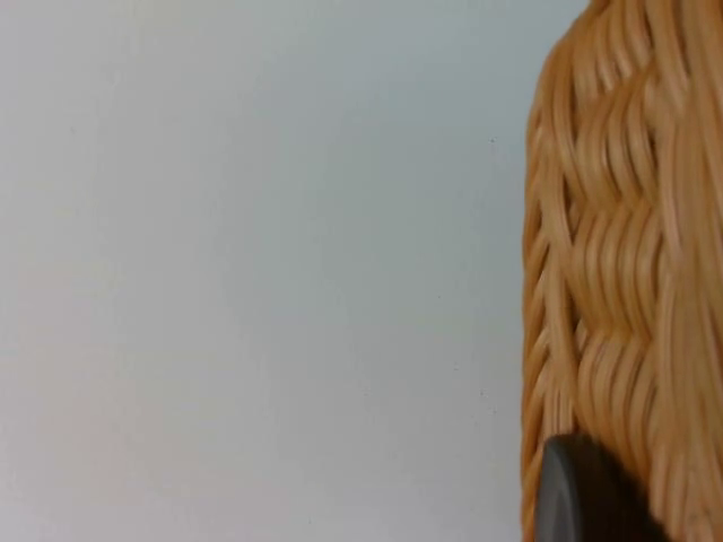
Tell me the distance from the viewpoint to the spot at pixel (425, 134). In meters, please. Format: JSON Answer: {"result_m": 0.320}
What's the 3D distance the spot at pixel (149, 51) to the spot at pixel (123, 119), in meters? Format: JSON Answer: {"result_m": 0.032}
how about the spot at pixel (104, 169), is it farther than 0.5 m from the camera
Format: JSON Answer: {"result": false}
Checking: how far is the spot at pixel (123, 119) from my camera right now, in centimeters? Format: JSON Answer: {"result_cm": 27.3}
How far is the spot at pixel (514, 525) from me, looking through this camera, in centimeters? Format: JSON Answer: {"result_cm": 29.2}
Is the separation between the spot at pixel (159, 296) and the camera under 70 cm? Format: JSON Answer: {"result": true}
